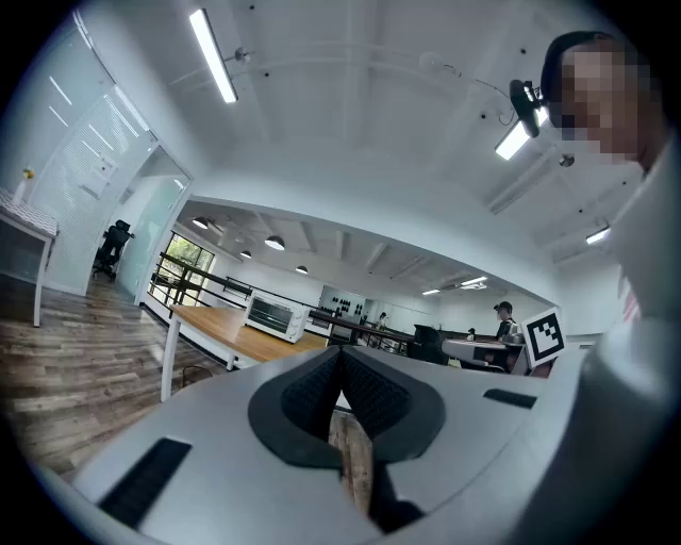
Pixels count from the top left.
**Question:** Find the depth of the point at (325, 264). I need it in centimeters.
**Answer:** It's 709.3 centimeters away.

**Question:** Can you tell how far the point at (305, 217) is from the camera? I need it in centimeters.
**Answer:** Around 215.1 centimeters.

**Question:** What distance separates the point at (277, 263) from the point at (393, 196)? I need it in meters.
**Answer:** Around 6.083 meters.

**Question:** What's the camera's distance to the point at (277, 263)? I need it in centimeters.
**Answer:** 703.3 centimeters or so.

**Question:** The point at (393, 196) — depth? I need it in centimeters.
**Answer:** That's 224.0 centimeters.

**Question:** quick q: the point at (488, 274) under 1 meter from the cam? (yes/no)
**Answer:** No.

